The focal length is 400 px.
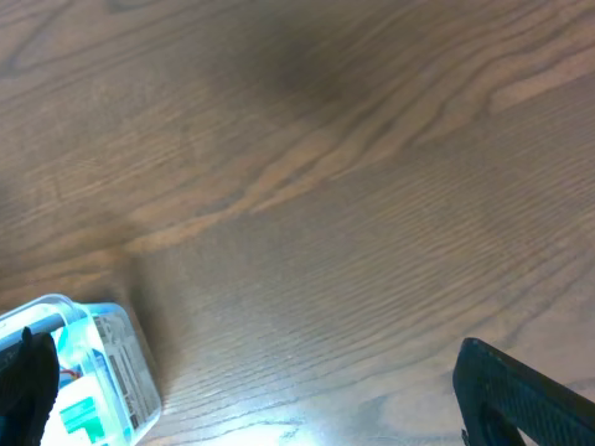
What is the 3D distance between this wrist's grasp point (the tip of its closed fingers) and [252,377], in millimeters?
268

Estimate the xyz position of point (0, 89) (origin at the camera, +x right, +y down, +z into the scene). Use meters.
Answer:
(-0.310, -0.140, 0.387)

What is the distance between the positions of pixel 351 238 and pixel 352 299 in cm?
5.1

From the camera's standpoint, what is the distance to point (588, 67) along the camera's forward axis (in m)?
0.358

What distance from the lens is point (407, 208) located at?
0.352 metres

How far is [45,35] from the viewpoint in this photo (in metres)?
0.392

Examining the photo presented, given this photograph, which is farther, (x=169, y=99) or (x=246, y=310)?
(x=169, y=99)

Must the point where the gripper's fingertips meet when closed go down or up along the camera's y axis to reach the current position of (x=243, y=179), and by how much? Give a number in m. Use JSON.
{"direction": "up", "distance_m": 0.074}

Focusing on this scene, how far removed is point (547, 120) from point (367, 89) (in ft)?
0.488

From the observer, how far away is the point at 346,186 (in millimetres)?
357

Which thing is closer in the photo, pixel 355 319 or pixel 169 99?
pixel 355 319

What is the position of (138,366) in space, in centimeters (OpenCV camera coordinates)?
(-13.7, 12.4, 33.4)

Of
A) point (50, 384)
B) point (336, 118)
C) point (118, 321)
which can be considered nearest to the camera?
point (50, 384)

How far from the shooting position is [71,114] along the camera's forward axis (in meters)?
0.380

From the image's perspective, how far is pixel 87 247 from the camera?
363 millimetres

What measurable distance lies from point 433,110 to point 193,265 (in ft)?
0.820

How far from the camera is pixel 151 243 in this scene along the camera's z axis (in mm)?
360

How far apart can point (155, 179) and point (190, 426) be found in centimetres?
22.4

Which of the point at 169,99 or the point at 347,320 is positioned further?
the point at 169,99

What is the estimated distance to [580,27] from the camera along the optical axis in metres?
0.362

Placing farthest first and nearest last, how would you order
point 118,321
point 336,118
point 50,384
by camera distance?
point 336,118, point 118,321, point 50,384

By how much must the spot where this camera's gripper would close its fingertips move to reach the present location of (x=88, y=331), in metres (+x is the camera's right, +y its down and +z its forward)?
(-0.150, 0.049, 0.198)

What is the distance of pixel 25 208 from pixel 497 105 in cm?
44.6

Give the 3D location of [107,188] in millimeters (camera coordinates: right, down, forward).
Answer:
(-182, -33, 369)

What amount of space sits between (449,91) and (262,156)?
172 mm

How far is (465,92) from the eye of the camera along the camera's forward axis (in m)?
0.361

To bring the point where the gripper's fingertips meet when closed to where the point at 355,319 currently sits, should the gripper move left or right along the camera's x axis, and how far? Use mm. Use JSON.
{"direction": "right", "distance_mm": 58}
